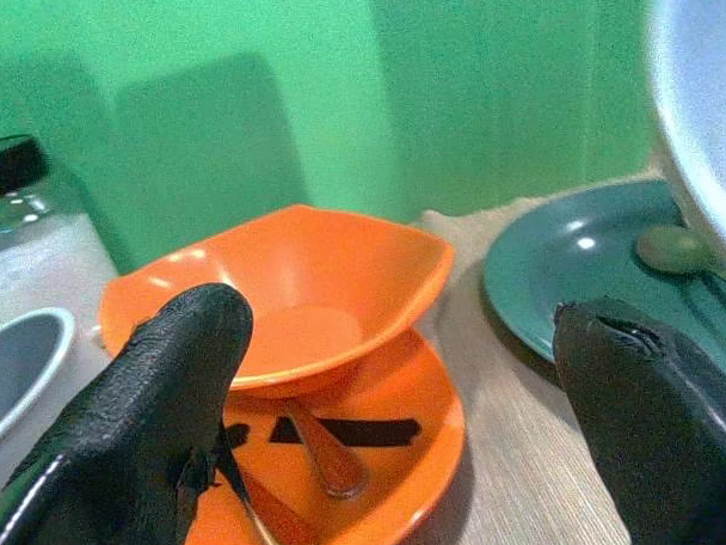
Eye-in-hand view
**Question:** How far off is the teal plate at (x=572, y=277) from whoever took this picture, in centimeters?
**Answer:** Around 30.1 cm.

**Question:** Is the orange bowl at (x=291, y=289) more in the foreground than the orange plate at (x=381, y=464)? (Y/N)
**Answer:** N

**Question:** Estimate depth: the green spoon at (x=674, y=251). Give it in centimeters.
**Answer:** It's roughly 27.5 cm from the lens.

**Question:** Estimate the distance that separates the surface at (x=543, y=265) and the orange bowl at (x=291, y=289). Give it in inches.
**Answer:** Approximately 6.5 in.

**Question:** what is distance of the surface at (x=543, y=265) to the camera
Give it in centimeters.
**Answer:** 30.7 cm or so.

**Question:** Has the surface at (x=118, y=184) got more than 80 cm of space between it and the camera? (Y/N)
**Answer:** N

